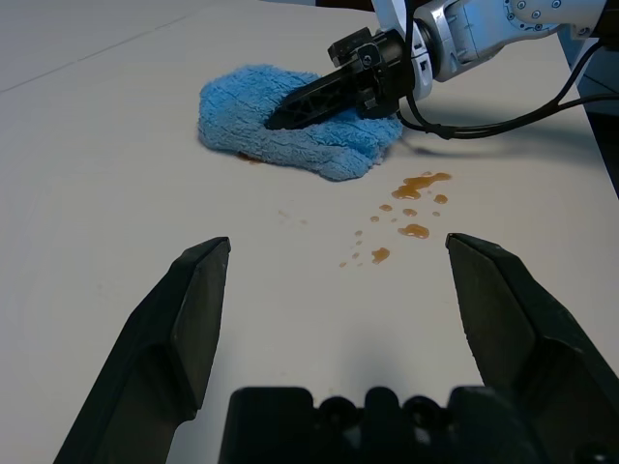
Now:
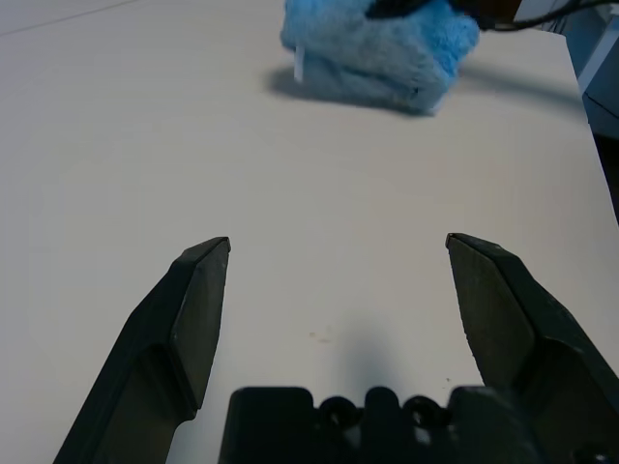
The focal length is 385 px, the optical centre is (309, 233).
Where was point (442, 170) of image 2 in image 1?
[439, 191]
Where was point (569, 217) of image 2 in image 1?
[576, 229]
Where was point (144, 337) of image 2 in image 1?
on the gripper
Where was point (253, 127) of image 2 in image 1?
[243, 166]
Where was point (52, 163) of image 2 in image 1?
[44, 231]
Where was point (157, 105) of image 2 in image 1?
[146, 155]
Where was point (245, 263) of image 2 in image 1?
[241, 320]
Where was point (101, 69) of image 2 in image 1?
[89, 122]
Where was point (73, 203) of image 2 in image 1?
[66, 272]
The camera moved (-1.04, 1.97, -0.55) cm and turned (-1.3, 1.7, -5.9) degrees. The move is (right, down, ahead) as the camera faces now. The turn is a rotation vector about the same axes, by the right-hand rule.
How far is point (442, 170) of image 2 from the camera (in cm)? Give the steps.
In image 1: (439, 191)
Lens distortion: small
Without the rotation = (439, 191) rotated by (1.3, -1.7, 5.9) degrees = (431, 196)
Shift in y = 196 - 170 = 26 px
Pixels from centre = 196 - 233 = -37 px
Depth = (focal length · move down - pixels from centre · move ahead) / shift = (385 · 1.97 - (-37) · (-0.55)) / 26 = (758.45 - 20.35) / 26 = 738.1 / 26 = 28.4 cm
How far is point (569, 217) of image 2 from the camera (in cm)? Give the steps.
In image 1: (576, 229)
Lens distortion: small
Without the rotation = (576, 229) rotated by (1.3, -1.7, 5.9) degrees = (559, 247)
Shift in y = 247 - 217 = 30 px
Pixels from centre = 247 - 233 = 14 px
Depth = (focal length · move down - pixels from centre · move ahead) / shift = (385 · 1.97 - 14 · (-0.55)) / 30 = (758.45 - (-7.7)) / 30 = 766.15 / 30 = 25.5 cm
